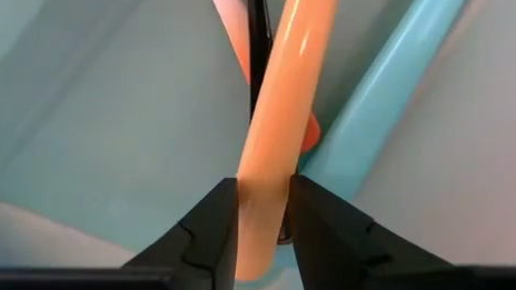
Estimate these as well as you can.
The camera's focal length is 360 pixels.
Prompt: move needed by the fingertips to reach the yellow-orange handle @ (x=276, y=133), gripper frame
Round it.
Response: right by 0 cm, up by 2 cm, back by 0 cm

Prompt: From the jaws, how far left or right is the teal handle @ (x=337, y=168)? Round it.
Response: right by 2 cm

